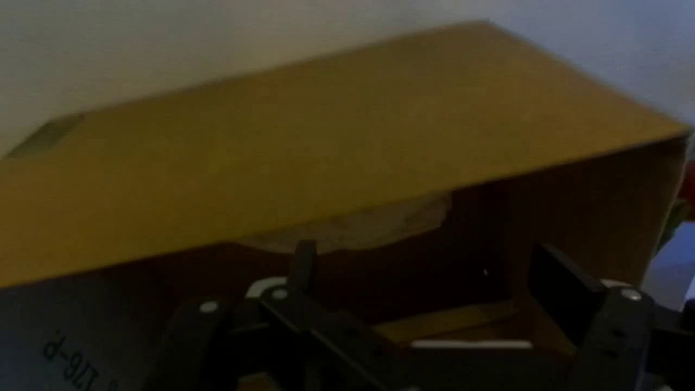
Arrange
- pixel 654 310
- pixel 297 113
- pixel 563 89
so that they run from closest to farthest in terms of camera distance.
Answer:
pixel 654 310, pixel 563 89, pixel 297 113

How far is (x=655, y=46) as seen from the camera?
443 millimetres

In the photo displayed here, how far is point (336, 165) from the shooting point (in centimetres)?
21.7

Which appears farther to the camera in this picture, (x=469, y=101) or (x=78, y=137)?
(x=78, y=137)

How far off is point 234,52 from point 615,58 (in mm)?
413

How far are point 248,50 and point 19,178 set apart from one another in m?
0.221

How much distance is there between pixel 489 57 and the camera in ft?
1.010

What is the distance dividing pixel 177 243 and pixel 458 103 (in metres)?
0.180

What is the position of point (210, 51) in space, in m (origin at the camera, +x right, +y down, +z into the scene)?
(-0.138, -0.145, 0.396)

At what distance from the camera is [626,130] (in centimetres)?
19.0

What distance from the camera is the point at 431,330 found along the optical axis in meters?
0.479

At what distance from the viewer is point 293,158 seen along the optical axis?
234 mm

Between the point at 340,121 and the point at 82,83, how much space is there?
0.304m

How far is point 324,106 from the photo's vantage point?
0.962 ft

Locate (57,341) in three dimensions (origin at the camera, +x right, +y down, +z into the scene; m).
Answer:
(-0.251, 0.124, 0.342)

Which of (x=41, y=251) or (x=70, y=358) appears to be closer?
(x=41, y=251)

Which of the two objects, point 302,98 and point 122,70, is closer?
point 302,98

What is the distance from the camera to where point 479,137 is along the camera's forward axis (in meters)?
0.210

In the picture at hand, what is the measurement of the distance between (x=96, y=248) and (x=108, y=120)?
22.8 centimetres

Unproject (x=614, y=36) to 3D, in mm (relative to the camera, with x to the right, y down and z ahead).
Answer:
(286, -174, 430)

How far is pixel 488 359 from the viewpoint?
9.2 centimetres

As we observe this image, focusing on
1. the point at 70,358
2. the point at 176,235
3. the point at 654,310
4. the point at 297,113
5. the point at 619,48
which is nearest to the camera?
the point at 654,310

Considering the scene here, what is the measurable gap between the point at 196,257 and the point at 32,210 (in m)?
0.250
